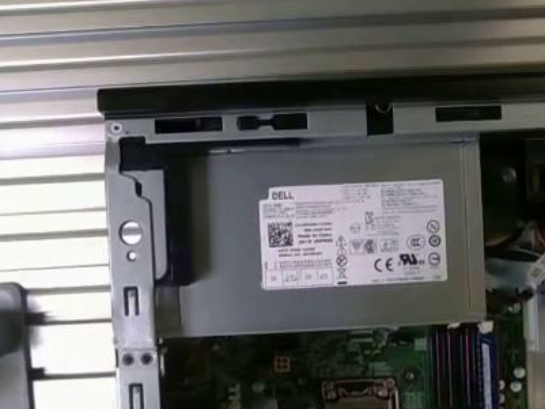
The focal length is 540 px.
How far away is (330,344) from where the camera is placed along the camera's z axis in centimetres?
36.7

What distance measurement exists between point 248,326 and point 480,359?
0.680 ft

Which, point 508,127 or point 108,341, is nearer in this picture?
point 508,127

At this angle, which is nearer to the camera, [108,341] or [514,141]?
[514,141]

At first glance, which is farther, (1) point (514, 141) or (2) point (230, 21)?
(2) point (230, 21)

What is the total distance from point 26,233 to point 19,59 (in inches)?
4.83

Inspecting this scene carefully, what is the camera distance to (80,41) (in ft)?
1.244

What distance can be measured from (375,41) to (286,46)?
63 millimetres

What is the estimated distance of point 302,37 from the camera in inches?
15.30

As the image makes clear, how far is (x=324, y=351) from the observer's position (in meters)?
0.366

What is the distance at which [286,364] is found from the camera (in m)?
0.362

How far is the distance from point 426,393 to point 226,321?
0.210 m

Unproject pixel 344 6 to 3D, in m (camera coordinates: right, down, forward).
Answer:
(0.049, -0.137, 0.392)

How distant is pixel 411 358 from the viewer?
37.0 centimetres

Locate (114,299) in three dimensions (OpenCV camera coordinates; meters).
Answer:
(-0.062, 0.037, 0.204)

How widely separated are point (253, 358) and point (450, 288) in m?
0.174

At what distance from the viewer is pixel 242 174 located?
0.742ft

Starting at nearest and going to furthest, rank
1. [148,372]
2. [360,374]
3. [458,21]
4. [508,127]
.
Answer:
1. [148,372]
2. [508,127]
3. [360,374]
4. [458,21]

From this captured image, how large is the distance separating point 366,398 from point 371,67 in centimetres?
23.0

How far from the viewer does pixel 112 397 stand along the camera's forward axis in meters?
0.364

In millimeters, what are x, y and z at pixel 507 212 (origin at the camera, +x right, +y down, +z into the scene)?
(164, 6, 387)

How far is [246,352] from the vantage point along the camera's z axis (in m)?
0.362

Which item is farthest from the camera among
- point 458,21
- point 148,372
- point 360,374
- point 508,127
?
point 458,21
